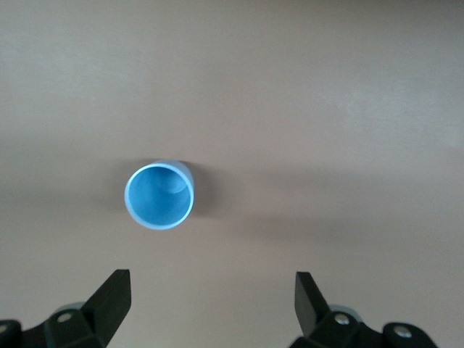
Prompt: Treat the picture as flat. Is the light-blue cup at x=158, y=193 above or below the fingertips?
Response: Above.

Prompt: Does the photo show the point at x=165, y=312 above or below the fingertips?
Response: Below.

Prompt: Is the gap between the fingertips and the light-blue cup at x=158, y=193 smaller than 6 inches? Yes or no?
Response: No.

